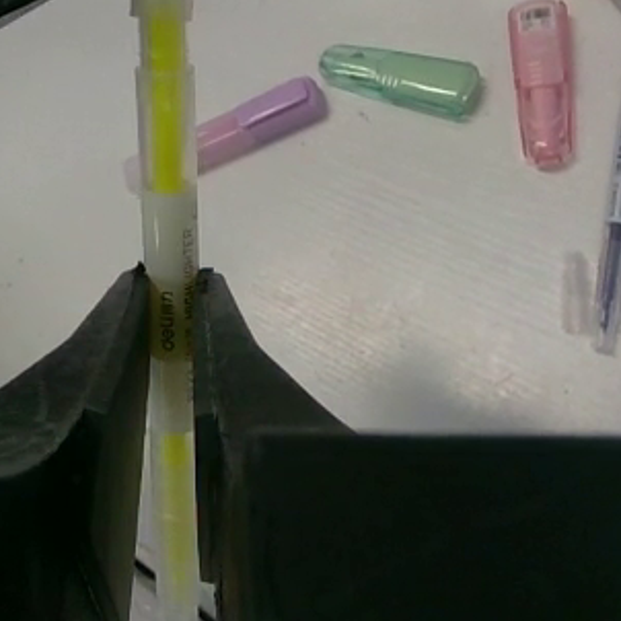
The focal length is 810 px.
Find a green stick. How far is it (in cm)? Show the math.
Position in the image: (402, 81)
Opposite edges: (320, 54), (479, 97)
Span in pixels = sqrt((479 - 320)^2 + (97 - 54)^2) = 165 px
True span ≈ 8.7 cm
Distance from the camera = focal length * true span / span in pixels = 810 * 8.7 / 165 = 42.7 cm
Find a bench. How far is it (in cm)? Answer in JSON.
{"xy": [391, 321], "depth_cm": 36.7}
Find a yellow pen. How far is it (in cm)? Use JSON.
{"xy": [167, 95], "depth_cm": 13.2}
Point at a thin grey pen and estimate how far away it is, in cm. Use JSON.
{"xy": [617, 198], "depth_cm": 33.9}
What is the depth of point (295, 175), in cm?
42.1
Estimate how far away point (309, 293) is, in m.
0.391
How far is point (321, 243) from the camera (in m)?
0.398
